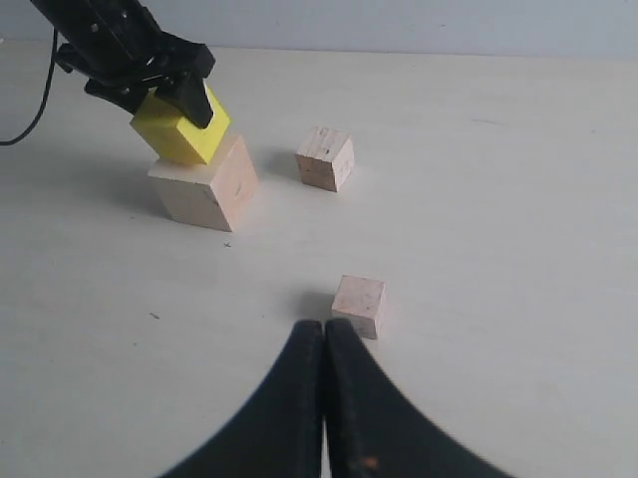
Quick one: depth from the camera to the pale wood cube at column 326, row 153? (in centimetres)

That's 54.5 centimetres.

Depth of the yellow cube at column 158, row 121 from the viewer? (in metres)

It's about 0.461 metres away.

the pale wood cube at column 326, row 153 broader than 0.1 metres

no

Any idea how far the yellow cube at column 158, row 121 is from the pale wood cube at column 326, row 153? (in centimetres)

Roughly 18.1 centimetres in a straight line.

